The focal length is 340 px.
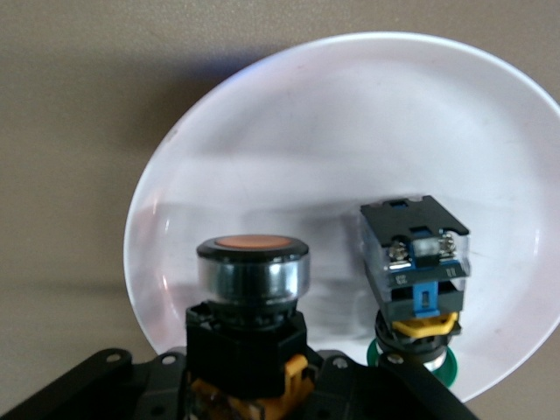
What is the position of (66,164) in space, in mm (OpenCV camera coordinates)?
(-87, -19, 135)

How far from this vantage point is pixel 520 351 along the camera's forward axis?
158mm

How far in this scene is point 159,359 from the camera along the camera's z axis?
0.360 feet

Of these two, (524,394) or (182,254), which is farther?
(524,394)

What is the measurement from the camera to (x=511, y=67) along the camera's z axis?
109 millimetres

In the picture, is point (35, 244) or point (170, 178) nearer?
point (170, 178)

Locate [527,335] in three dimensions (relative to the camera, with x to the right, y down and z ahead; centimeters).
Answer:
(11.4, 5.8, 15.6)

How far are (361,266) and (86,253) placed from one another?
0.414 feet

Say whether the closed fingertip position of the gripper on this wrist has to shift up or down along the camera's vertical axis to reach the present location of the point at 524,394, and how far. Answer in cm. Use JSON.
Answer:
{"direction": "down", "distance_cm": 5.0}

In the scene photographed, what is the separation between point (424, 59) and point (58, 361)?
0.724ft

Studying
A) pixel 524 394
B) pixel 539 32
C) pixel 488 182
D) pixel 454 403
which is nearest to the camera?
pixel 454 403

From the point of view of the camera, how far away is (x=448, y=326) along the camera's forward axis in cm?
12.3

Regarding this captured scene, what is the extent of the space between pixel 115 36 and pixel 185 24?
0.97 inches

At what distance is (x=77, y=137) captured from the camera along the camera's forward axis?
0.13 meters

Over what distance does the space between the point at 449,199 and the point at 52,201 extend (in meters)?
0.17

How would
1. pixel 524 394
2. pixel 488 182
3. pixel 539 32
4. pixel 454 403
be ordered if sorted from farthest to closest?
pixel 524 394 → pixel 488 182 → pixel 539 32 → pixel 454 403

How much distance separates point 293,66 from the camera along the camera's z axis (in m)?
0.11

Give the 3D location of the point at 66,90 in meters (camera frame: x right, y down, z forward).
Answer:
(-0.080, -0.045, 0.123)

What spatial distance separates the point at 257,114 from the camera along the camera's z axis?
12.6 cm

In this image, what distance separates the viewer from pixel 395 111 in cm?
12.8

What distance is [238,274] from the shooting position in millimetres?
94

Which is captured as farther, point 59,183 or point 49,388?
point 59,183

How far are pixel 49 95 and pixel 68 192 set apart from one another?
38 mm

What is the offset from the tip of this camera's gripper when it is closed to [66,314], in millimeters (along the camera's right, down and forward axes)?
(-95, -9, 1)

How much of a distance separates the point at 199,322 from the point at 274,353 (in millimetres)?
26

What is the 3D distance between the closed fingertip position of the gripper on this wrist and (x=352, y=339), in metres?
0.05

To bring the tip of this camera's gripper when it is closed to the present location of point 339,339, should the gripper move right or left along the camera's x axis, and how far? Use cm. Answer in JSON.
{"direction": "right", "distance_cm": 4.1}
